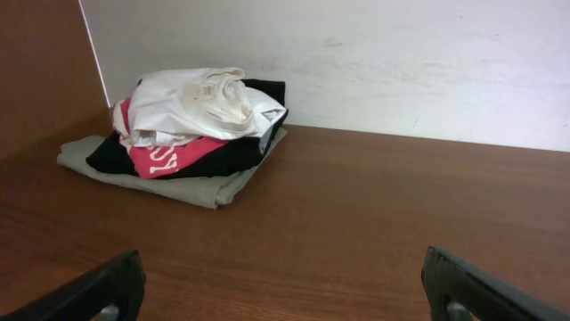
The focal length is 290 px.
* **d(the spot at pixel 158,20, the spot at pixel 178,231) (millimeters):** 469
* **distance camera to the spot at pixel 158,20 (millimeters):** 594
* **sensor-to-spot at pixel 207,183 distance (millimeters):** 390
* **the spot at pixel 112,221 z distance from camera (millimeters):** 361
